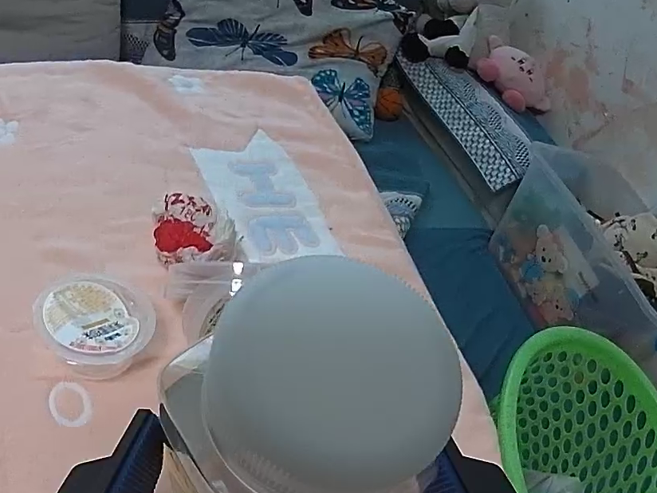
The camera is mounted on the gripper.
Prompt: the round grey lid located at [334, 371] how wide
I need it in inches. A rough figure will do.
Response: 2 in

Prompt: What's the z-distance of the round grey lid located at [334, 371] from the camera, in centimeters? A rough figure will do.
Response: 9 cm

